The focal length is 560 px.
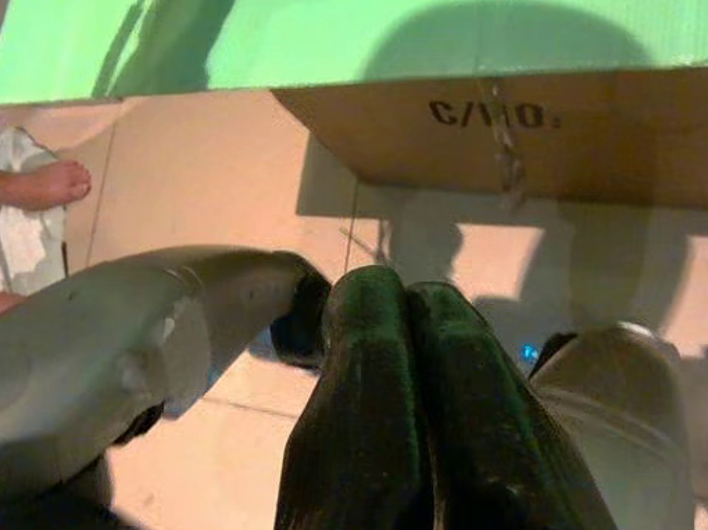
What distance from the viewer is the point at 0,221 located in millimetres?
1039

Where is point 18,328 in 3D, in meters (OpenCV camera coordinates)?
(-0.148, 0.028, 0.247)

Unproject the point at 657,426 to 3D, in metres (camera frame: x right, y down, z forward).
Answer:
(0.105, 0.056, 0.191)

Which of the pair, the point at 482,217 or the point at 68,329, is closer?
the point at 68,329

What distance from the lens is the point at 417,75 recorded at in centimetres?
24.6

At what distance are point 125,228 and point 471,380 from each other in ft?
3.208

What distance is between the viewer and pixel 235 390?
82.6cm

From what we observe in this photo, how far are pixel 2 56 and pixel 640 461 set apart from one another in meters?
0.451

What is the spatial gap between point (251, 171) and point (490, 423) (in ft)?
2.716

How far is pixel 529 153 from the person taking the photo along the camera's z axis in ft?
1.796

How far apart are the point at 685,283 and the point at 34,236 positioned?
1.017m

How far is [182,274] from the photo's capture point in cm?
31.5

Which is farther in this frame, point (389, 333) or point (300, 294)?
point (300, 294)

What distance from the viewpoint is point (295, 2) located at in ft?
0.937

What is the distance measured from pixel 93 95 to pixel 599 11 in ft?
0.925

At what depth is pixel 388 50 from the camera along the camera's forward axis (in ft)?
0.841

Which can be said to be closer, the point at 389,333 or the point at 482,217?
the point at 389,333

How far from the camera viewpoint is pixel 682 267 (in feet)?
1.972

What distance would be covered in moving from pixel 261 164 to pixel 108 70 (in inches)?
20.08

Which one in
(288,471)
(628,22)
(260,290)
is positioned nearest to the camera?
(288,471)

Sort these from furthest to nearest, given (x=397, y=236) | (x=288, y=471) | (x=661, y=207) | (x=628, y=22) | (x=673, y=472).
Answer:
(x=397, y=236), (x=661, y=207), (x=628, y=22), (x=673, y=472), (x=288, y=471)

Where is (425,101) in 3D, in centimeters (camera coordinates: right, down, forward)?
(6.3, -14.4, 49.7)

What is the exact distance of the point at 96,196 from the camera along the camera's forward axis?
39.39 inches
